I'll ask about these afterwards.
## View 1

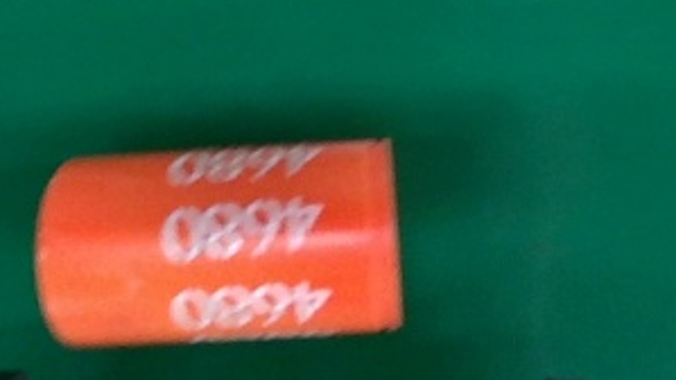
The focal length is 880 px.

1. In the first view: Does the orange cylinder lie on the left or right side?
left
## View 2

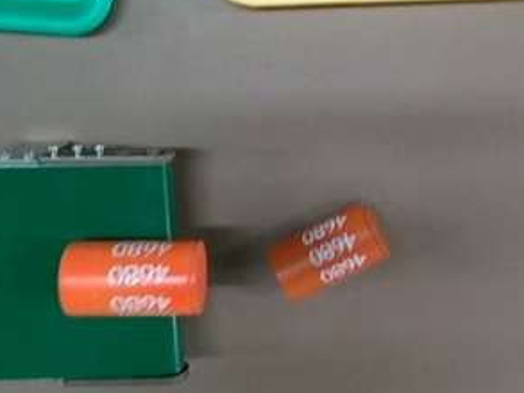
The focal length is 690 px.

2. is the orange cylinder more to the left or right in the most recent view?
left
